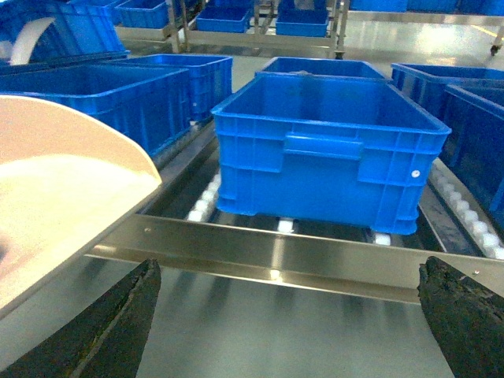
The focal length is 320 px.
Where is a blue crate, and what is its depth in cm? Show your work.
Pixel: (327, 145)
Edges: (215, 127), (437, 155)
Apparent size = √((437 - 215)² + (155 - 127)²) = 224 px
Actual size ≈ 30.1 cm
Distance from the camera = focal length × actual size / apparent size = 320 × 30.1 / 224 = 43.0 cm
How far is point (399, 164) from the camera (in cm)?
42.5
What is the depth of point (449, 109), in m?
0.750
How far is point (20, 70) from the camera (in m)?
0.763
